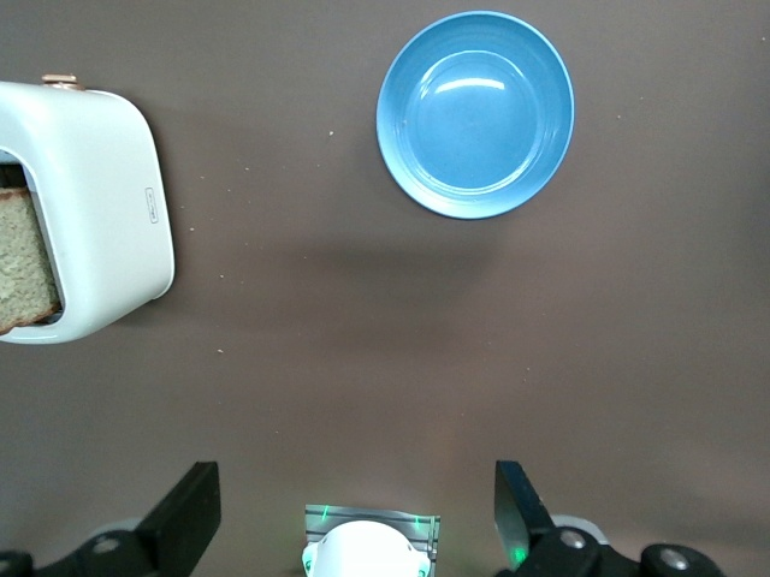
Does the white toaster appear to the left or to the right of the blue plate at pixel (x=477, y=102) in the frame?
left
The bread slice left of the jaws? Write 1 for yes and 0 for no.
1
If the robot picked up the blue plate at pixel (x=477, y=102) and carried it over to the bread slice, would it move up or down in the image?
down
